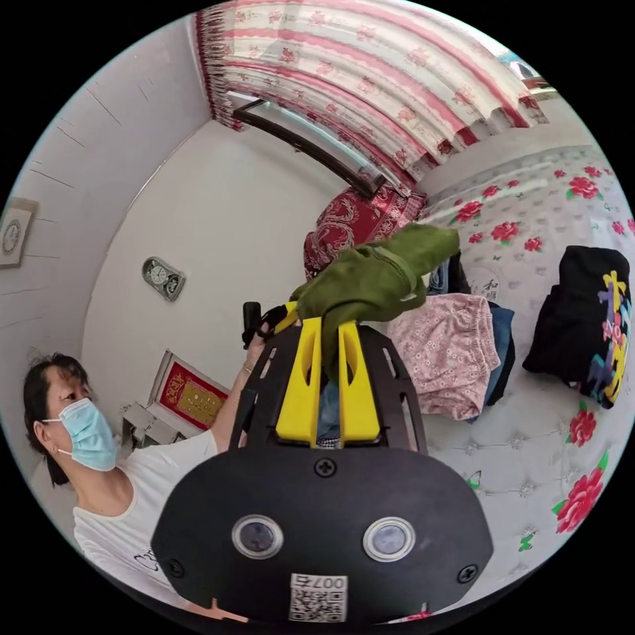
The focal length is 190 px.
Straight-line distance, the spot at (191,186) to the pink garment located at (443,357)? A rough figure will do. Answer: 2.7 m
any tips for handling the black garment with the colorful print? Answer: Support it from underneath with a gentle grip so it doesn't unfold.
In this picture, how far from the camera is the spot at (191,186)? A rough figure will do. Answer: 1.5 m
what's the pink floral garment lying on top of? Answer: blue denim clothing
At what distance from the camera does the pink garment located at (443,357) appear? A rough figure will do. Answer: 0.4 m
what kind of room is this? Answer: a bedroom
